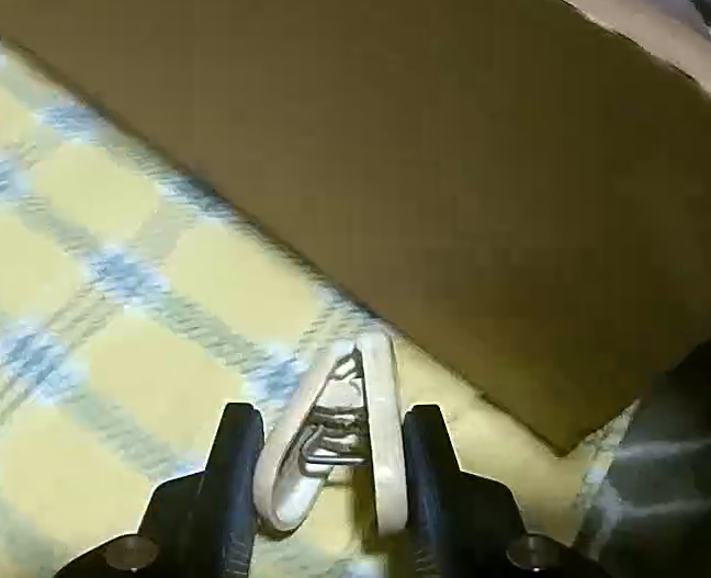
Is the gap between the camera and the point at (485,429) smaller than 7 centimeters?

no

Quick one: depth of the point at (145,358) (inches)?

5

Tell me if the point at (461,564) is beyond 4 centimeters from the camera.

yes

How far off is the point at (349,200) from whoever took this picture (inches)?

5

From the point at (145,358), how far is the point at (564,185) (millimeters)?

92

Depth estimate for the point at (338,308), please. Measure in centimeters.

15

